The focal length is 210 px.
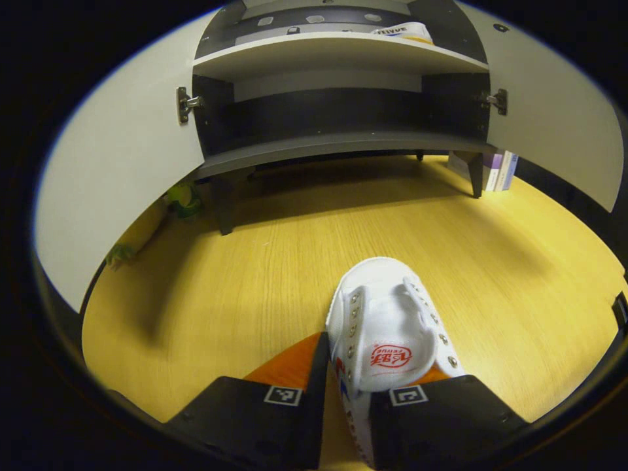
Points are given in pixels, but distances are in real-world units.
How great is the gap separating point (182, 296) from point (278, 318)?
14.4 cm

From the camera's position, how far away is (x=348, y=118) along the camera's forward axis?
42.2cm

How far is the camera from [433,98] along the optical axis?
12.95 inches

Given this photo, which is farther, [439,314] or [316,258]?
[316,258]

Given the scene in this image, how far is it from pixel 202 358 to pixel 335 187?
379 mm

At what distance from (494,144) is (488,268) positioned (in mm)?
235

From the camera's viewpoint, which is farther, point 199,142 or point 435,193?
point 435,193

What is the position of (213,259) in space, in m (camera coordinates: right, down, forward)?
(-0.147, 0.038, 0.277)

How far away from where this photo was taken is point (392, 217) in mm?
297

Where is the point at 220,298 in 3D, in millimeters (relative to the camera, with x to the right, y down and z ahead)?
(-113, 82, 220)

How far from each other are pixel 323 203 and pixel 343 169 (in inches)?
6.74

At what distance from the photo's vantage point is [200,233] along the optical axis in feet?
1.10

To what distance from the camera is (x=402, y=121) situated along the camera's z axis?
406 mm

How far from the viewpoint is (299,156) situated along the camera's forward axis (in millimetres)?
230

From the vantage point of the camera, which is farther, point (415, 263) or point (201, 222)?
point (201, 222)

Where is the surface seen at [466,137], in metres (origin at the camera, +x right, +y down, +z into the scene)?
(0.259, -0.203, 0.258)

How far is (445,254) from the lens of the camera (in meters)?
0.22

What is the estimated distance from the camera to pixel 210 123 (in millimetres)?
268

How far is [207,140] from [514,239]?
51.3 cm

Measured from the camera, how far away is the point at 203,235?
1.080ft

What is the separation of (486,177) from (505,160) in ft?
0.23

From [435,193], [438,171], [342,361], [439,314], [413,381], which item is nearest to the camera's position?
[413,381]

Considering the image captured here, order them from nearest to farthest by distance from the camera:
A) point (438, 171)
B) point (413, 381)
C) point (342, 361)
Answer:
point (413, 381), point (342, 361), point (438, 171)
